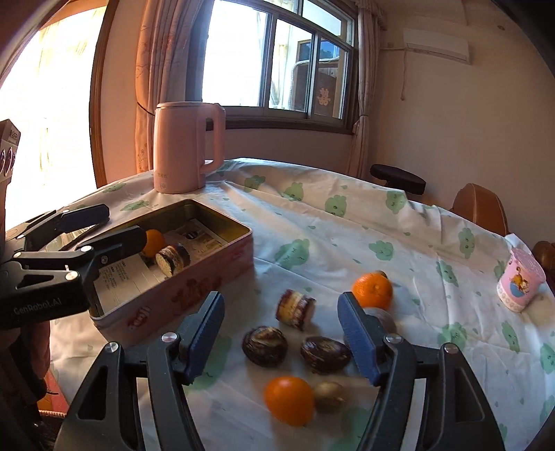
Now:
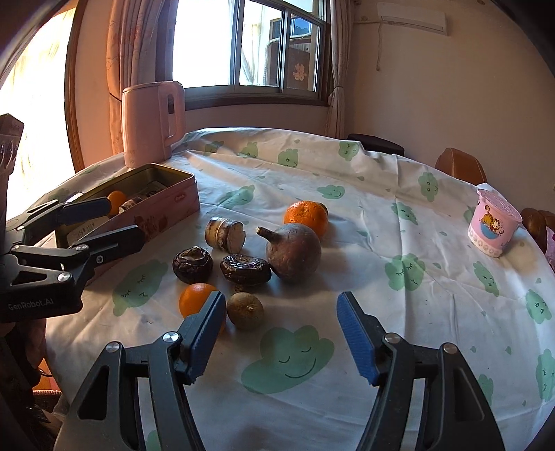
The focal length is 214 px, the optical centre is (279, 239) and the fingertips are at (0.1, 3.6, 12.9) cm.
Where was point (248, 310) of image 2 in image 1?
[338, 401]
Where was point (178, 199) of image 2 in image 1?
[235, 257]
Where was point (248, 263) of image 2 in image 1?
[332, 351]
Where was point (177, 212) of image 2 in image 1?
[232, 272]
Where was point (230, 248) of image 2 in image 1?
[304, 327]
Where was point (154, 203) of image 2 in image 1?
[209, 264]
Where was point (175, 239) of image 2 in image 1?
[234, 307]
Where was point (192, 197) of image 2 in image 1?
[249, 255]
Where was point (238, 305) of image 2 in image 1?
[330, 397]
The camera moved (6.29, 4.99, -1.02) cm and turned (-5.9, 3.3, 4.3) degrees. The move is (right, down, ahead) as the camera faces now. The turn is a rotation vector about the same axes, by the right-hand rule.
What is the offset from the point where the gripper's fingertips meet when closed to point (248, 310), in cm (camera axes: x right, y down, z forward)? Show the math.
Match in image 1: (338, 401)
Lens distortion: too large to triangulate
Estimated depth ~ 13.6 cm
Right of the camera ~ -2.1 cm
Down from the camera ~ 4.8 cm
From the fingertips = (right, down, depth) - fingertips = (-2.1, 4.8, 13.6) - (0.1, 3.6, 12.9) = (-2.2, 1.2, 0.7) cm
Between the fingers? maybe
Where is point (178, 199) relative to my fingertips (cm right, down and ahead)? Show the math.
Match in image 1: (235, 257)
Lens distortion: too large to triangulate
Estimated depth ~ 23.5 cm
Right of the camera ~ -12.3 cm
Down from the camera ~ -4.8 cm
From the fingertips = (right, down, depth) - fingertips = (-12.3, -4.8, 23.5) - (0.1, 3.6, 12.9) = (-12.4, -8.4, 10.6) cm
Between the fingers? no
